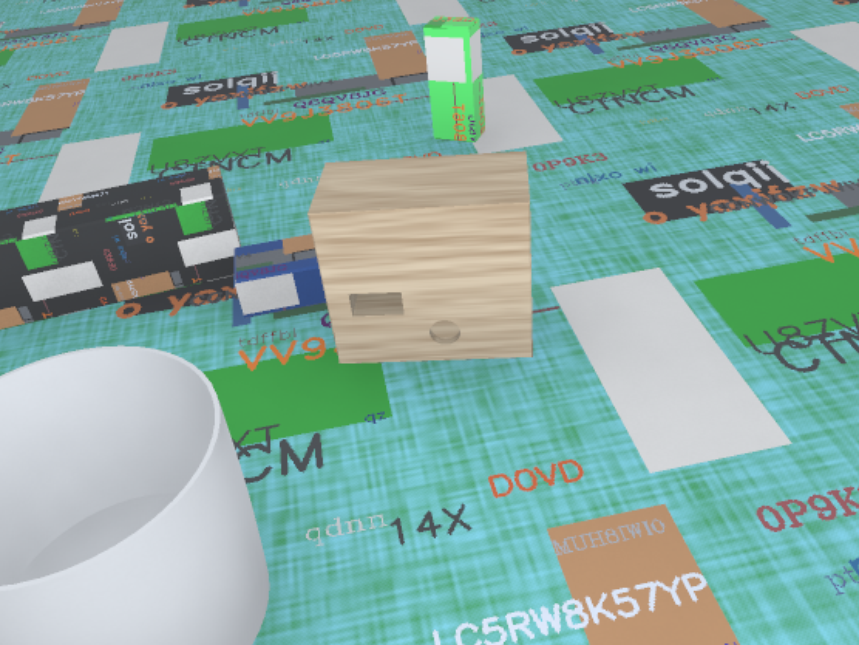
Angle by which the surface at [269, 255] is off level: 0°
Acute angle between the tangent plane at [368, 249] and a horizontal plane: 90°
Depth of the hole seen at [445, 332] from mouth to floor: 0.3 cm
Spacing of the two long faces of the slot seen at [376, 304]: 0.8 cm
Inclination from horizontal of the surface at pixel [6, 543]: 87°
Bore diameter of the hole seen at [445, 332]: 0.9 cm
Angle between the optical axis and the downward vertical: 53°
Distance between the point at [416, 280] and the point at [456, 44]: 16.1 cm
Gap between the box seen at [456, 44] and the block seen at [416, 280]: 12.6 cm
